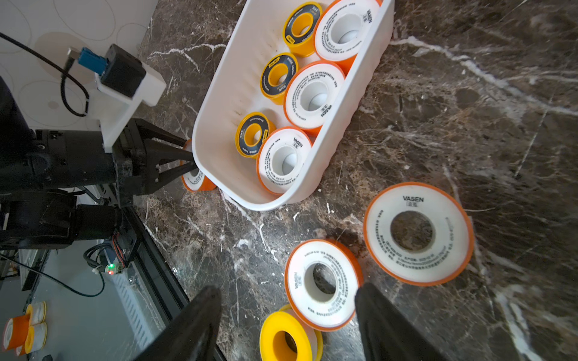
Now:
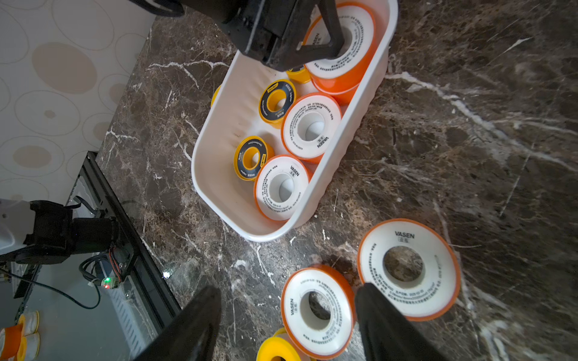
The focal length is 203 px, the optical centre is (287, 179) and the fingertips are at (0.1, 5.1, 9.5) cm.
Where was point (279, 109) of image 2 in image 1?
[280, 84]
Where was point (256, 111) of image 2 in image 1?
[257, 88]
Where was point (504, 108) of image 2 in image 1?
[518, 63]
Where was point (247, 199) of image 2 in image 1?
[249, 177]
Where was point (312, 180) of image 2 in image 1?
[314, 145]
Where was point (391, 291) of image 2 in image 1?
[399, 257]
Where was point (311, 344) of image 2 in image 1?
[316, 317]
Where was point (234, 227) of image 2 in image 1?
[236, 197]
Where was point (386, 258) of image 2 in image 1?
[393, 227]
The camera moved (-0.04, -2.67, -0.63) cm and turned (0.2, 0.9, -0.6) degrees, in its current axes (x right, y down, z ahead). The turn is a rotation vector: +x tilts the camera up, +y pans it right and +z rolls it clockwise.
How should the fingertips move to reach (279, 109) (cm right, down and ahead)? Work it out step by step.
Same point in image 1: (280, 84)
Lens distortion: small
With the camera's turn undone = (280, 84) rotated by (-0.2, -0.9, 0.6) degrees = (278, 85)
Parallax in y = 85 - 109 = -24 px
Pixels from centre = 85 - 179 = -94 px
Depth = (focal length * move down - pixels from centre * move ahead) / parallax = (203 * (-2.67) - (-94) * (-0.63)) / (-24) = (-542.01 - 59.22) / (-24) = -601.23 / (-24) = 25.1 cm
Right of the camera ≈ -1.1 cm
Down from the camera ≈ -8.0 cm
Offset = (right, down, depth) - fingertips = (-1.1, -8.0, 25.1) - (0.1, 5.1, 9.5) = (-1.2, -13.1, 15.6) cm
If I closed now, would that point be between the fingertips? no
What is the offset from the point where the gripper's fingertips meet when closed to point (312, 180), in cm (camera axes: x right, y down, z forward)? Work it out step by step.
Same point in image 1: (314, 145)
Lens distortion: small
With the camera's turn undone = (314, 145) rotated by (-0.2, -0.9, 0.6) degrees = (311, 146)
Parallax in y = 146 - 180 = -34 px
Pixels from centre = 146 - 179 = -33 px
Depth = (focal length * move down - pixels from centre * move ahead) / parallax = (203 * (-2.67) - (-33) * (-0.63)) / (-34) = (-542.01 - 20.79) / (-34) = -562.8 / (-34) = 16.6 cm
Right of the camera = (x - centre x) * depth / focal length = (312 - 287) * 16.6 / 203 = 2.0 cm
Down from the camera = (y - centre y) * depth / focal length = (180 - 179) * 16.6 / 203 = 0.1 cm
Offset = (right, down, depth) - fingertips = (2.0, 0.1, 16.6) - (0.1, 5.1, 9.5) = (1.9, -5.0, 7.1) cm
If I closed now, would that point be between the fingertips? no
